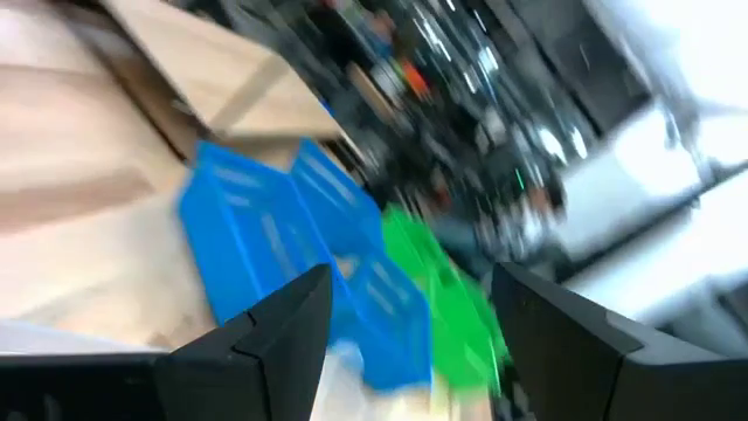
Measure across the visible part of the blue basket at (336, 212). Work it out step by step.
True size ≈ 15.1 cm
Edge pixels: (307, 139), (359, 240)
Apparent size = √((359 − 307)² + (240 − 139)²) = 114 px
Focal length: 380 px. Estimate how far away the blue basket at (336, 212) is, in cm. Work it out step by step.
Distance from the camera = focal length × true size / apparent size = 380 × 15.1 / 114 = 50.3 cm
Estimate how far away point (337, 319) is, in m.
0.346
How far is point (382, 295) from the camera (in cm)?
48.8
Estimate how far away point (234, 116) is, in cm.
41.3
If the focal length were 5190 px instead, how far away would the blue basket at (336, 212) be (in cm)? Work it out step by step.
Distance from the camera = focal length × true size / apparent size = 5190 × 15.1 / 114 = 687.4 cm
